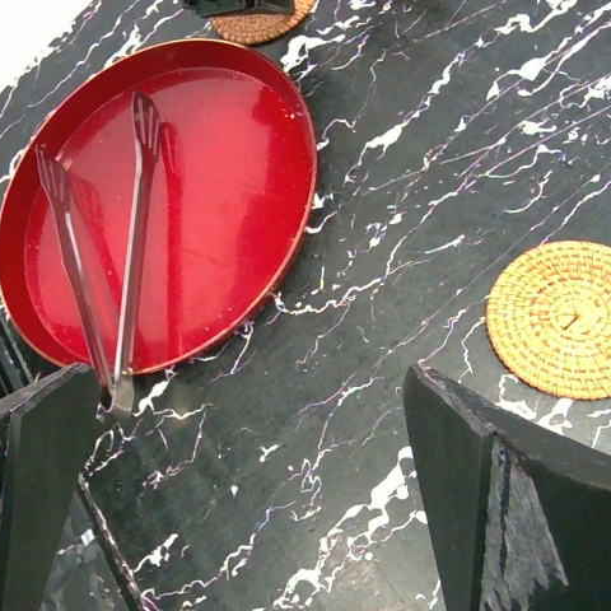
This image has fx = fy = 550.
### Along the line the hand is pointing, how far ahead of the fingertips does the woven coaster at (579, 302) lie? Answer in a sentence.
Ignoring sideways offset, the woven coaster at (579, 302) is ahead of the fingertips along the tool axis by 13.0 centimeters.

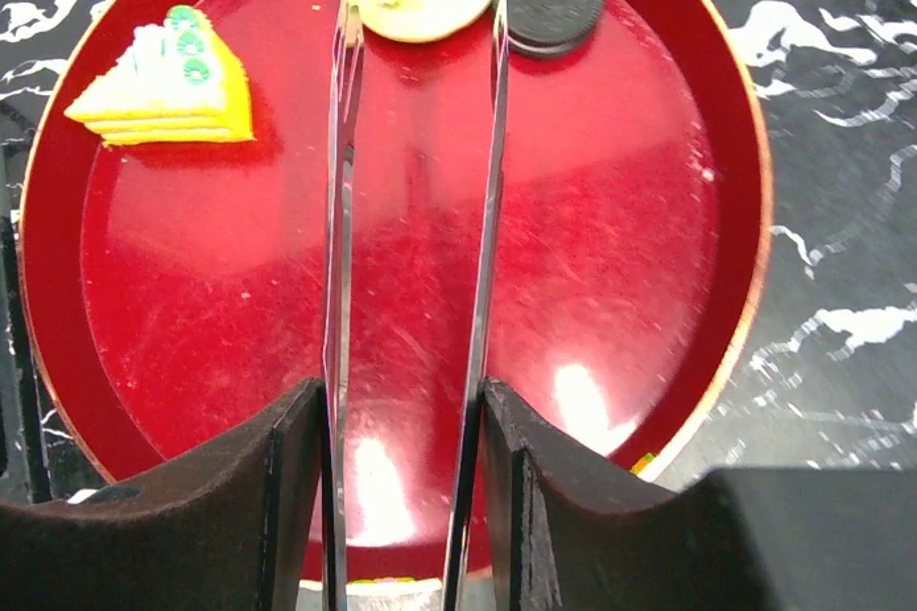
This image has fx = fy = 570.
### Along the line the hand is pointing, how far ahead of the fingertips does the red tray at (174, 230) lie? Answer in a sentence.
Ignoring sideways offset, the red tray at (174, 230) is ahead of the fingertips along the tool axis by 11.8 centimeters.

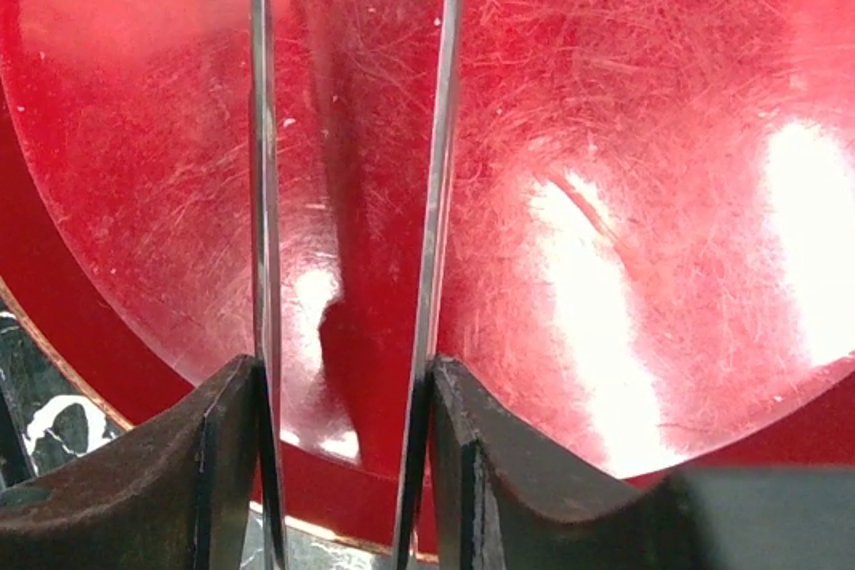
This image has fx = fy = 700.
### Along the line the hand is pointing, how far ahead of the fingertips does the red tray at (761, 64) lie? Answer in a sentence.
Ignoring sideways offset, the red tray at (761, 64) is ahead of the fingertips along the tool axis by 7.1 centimeters.

